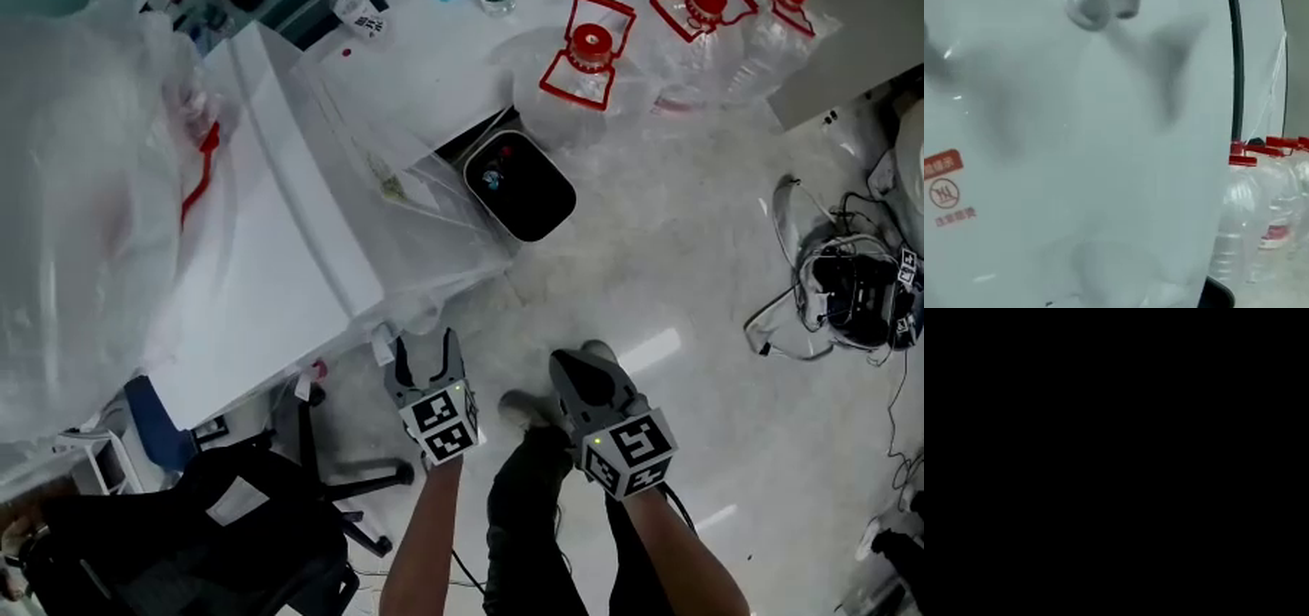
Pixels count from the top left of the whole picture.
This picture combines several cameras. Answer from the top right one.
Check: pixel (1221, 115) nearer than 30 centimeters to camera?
Yep
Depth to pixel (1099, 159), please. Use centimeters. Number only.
12.9
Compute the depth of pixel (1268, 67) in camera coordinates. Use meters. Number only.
0.914
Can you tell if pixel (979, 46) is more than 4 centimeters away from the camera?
Yep
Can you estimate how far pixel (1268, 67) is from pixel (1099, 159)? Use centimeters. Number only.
120.0
